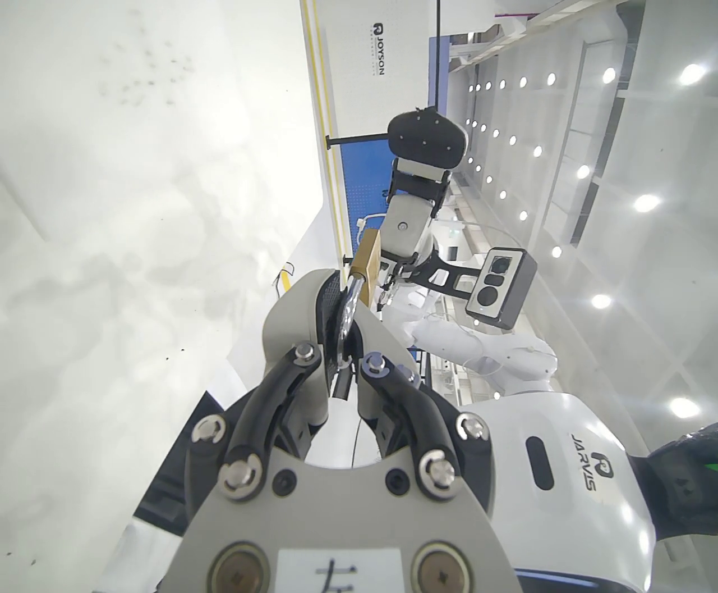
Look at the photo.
more distant: the point at column 88, row 468 or the point at column 597, row 181: The point at column 597, row 181
depth at the point at column 547, row 71: 6.02 metres
camera range to the point at column 565, row 445: 0.35 metres
camera depth of the point at column 636, row 429: 4.67 metres
closer one (the point at column 461, row 45, the point at column 115, row 259): The point at column 115, row 259
